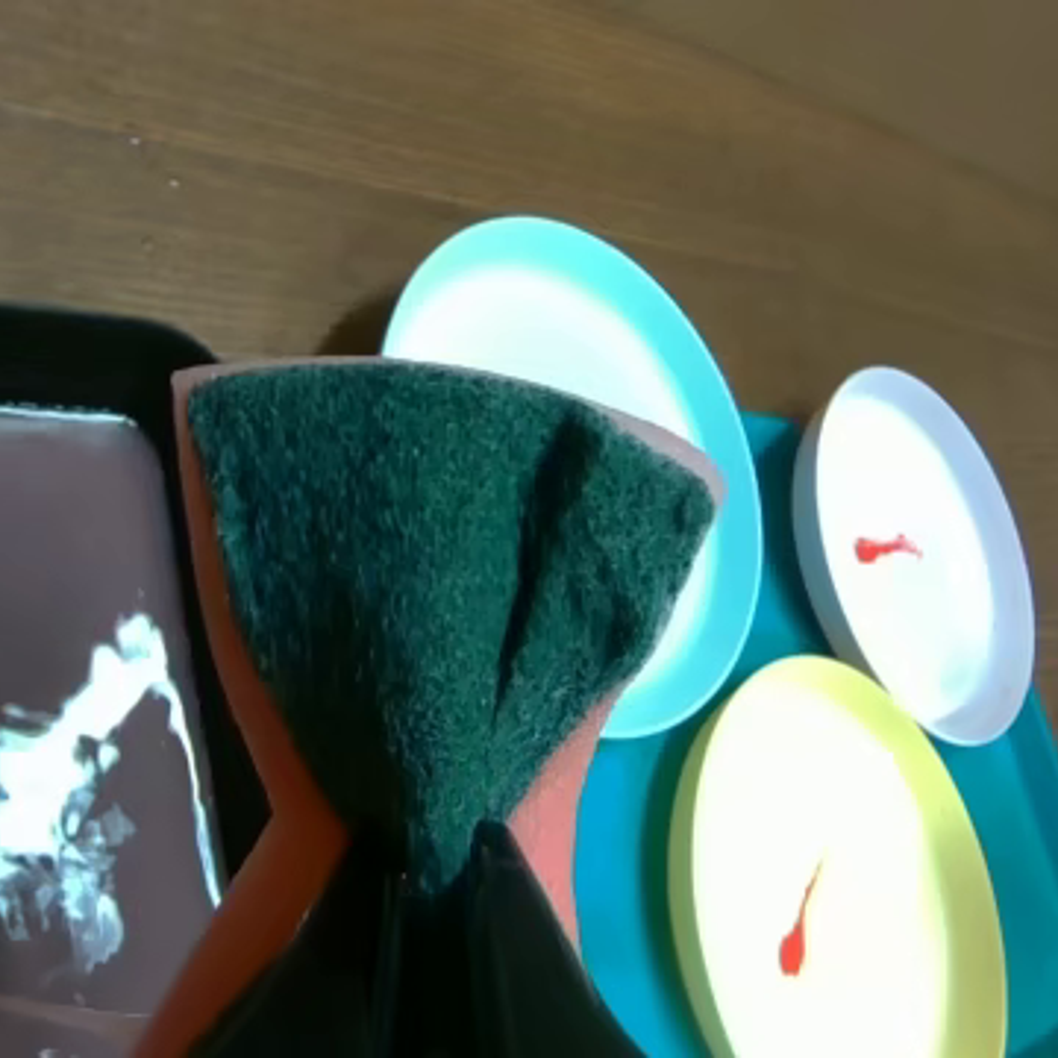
Tell me the distance from the viewpoint to the yellow-green plate at column 824, row 839. [inches] Digits only.
14.7
Ranking the green sponge and the white plate at column 909, row 548 by distance from the camera, which comes out farther?
white plate
Tell me how wide the green sponge is. [inches] Digits only.
1.7
I'd like the distance from the camera to the light blue plate at column 530, row 307. [inches] Digits only.
14.0
Quick check: how far is the light blue plate at column 530, row 307 from the yellow-green plate at column 824, row 839 (inches)? Digits only.
9.3
